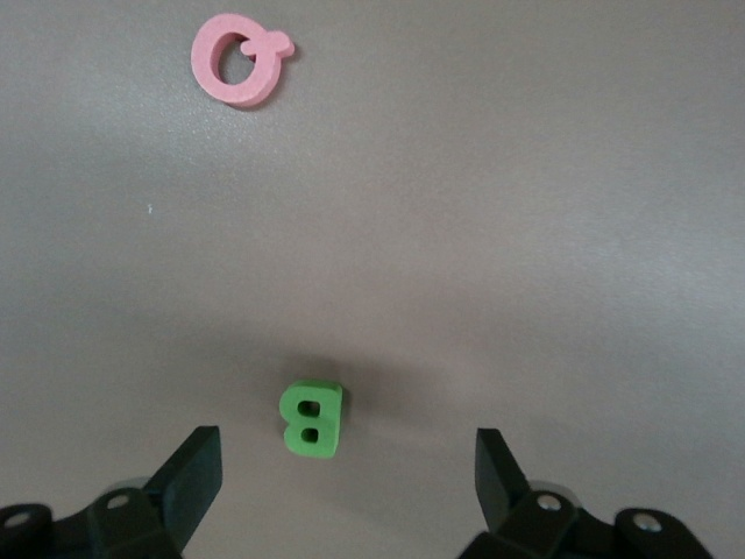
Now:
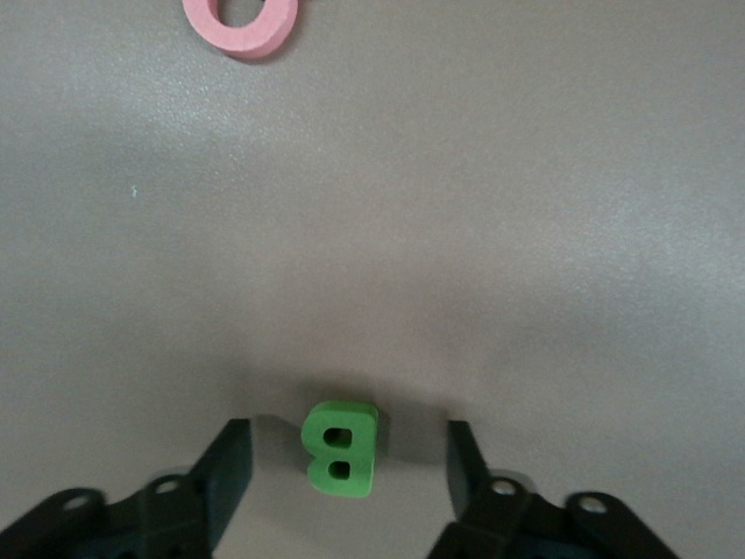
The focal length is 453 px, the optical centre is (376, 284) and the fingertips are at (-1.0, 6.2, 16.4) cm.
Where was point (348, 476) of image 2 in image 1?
[317, 440]
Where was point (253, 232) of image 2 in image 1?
[243, 243]
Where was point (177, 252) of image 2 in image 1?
[183, 257]
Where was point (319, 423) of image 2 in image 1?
[294, 396]
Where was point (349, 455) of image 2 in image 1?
[318, 423]
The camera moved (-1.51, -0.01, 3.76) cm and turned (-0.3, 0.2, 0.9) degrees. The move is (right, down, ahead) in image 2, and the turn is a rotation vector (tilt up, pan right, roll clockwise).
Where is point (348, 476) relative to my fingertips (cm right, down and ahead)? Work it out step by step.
In image 1: (317, 440)
Lens distortion: small
Corrected for the turn = (317, 440) rotated by (0.3, -0.2, -0.9) degrees = (318, 438)
Parallax in y = 438 - 476 = -38 px
Pixels from centre = 438 - 284 = 154 px
Depth = (focal length * move down - pixels from centre * move ahead) / parallax = (453 * (-0.01) - 154 * 3.76) / (-38) = (-4.53 - 579.04) / (-38) = -583.57 / (-38) = 15.4 cm
Right of the camera = (x - centre x) * depth / focal length = (348 - 376) * 15.4 / 453 = -1.0 cm
Down from the camera = (y - centre y) * depth / focal length = (476 - 284) * 15.4 / 453 = 6.5 cm
Offset = (right, down, depth) - fingertips = (-1.0, 6.5, 15.4) - (-1.0, 6.2, 16.4) = (0.0, 0.3, -1.0) cm
Would closing now pinch that exact spot? yes
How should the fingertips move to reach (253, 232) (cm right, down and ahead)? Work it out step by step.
In image 1: (243, 243)
Lens distortion: small
Corrected for the turn = (243, 243) rotated by (0.3, -0.2, -0.9) degrees = (241, 243)
Parallax in x = 241 - 253 = -12 px
Pixels from centre = 241 - 376 = -135 px
Depth = (focal length * move right - pixels from centre * move ahead) / parallax = (453 * (-1.51) - (-135) * 3.76) / (-12) = (-684.03 - (-507.6)) / (-12) = -176.43 / (-12) = 14.7 cm
Right of the camera = (x - centre x) * depth / focal length = (253 - 376) * 14.7 / 453 = -4.0 cm
Down from the camera = (y - centre y) * depth / focal length = (232 - 284) * 14.7 / 453 = -1.7 cm
Offset = (right, down, depth) - fingertips = (-4.0, -1.7, 14.7) - (-1.0, 6.2, 16.4) = (-3.0, -7.9, -1.7) cm
Would closing now pinch that exact spot? no
